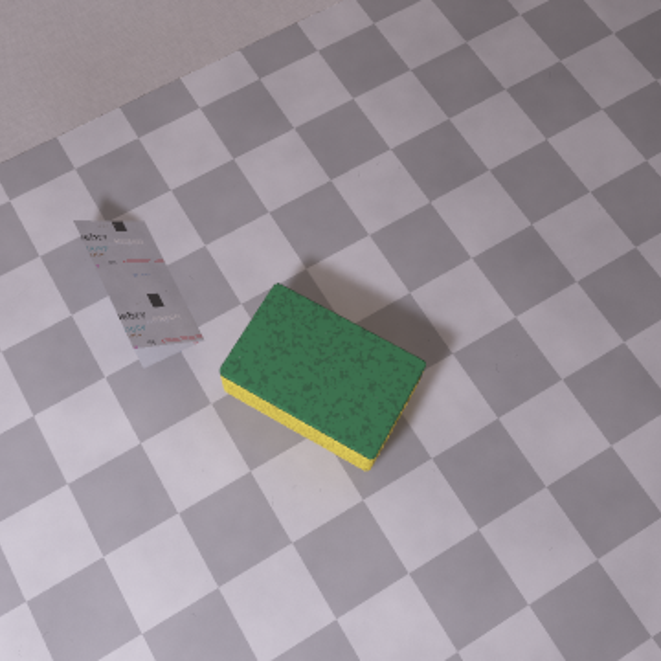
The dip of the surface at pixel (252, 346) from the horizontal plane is 0 degrees.
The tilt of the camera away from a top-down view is 22 degrees.
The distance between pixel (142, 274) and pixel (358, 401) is 167 mm.
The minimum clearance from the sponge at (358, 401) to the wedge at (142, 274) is 28 mm.
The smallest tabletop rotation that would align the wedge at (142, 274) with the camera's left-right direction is 62 degrees.
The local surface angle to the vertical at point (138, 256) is 50 degrees.
